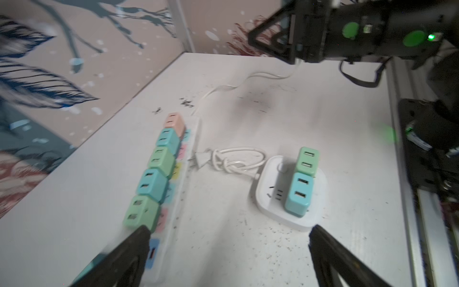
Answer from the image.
required lateral move for the small white power strip at pixel 273,186 = right
depth at the teal USB plug at pixel 300,192 (centimetres) = 20.4
TCP to the small white power strip at pixel 273,186 along tool axis (centimetres) = 13.8
